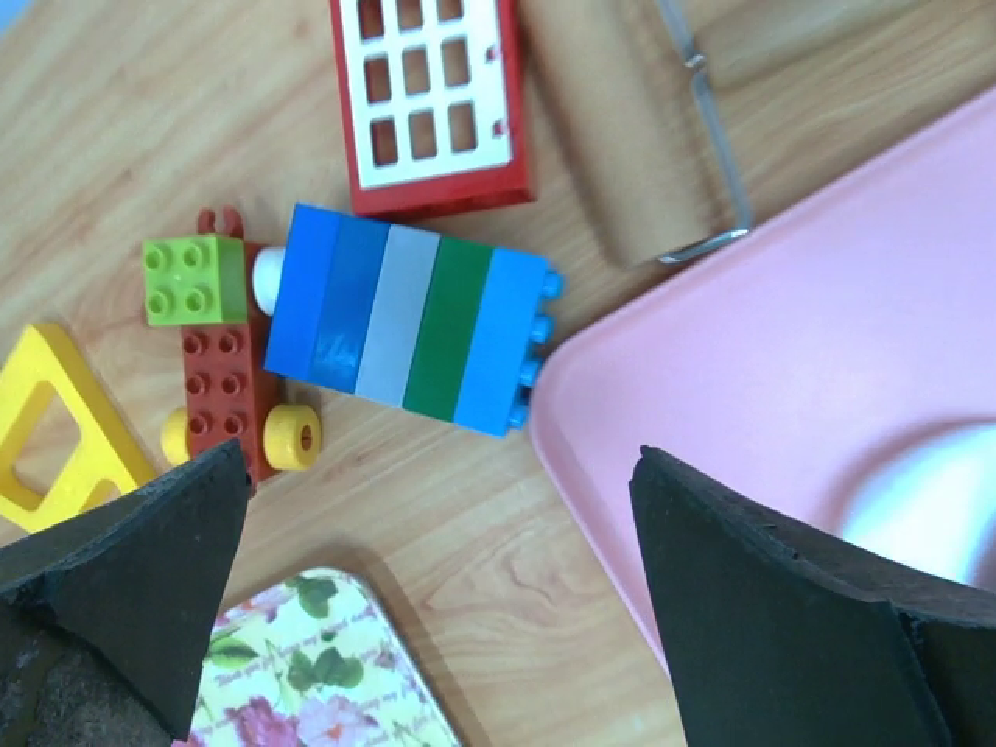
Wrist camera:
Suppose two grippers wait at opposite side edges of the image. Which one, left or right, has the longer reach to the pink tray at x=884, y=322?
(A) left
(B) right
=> (A) left
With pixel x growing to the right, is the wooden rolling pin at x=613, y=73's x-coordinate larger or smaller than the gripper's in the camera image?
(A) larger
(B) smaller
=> (A) larger
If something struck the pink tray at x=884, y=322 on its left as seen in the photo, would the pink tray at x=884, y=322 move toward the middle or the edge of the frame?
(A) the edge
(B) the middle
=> (A) the edge
